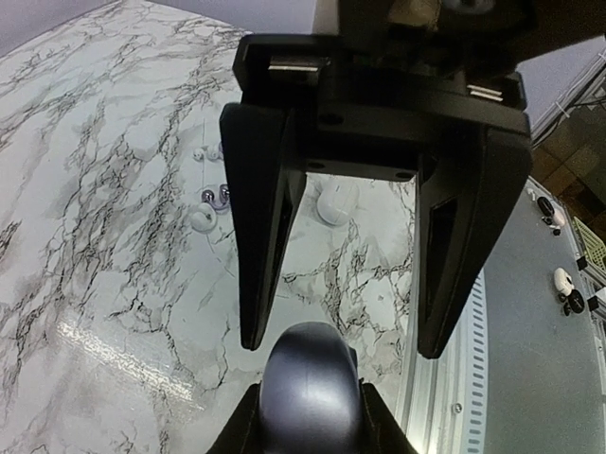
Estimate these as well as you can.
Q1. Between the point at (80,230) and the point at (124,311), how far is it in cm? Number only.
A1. 8.8

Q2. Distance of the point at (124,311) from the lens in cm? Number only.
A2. 21.5

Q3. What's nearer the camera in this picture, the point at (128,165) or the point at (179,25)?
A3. point at (128,165)

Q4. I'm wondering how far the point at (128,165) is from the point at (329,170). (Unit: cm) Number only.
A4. 24.6

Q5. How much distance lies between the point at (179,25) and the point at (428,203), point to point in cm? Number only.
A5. 61.1

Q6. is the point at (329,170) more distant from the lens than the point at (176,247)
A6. No.

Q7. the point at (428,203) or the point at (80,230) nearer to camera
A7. point at (428,203)

